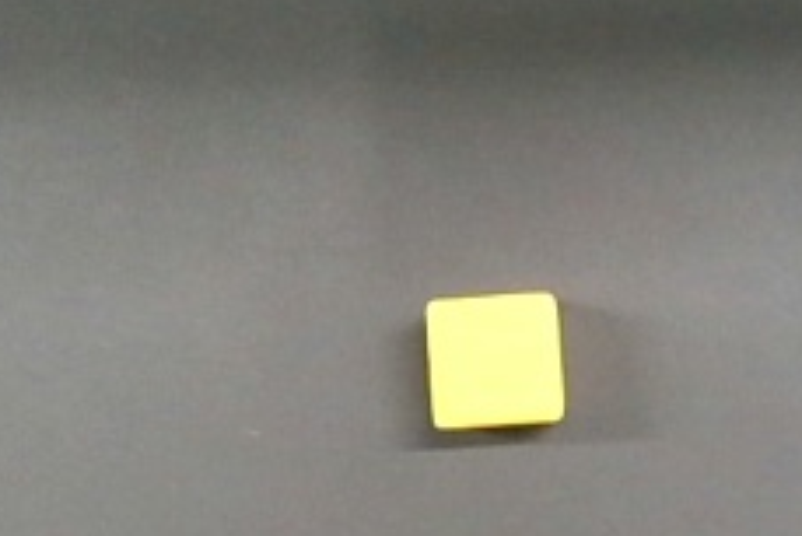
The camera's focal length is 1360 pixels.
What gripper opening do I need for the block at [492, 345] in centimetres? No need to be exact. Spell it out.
five centimetres

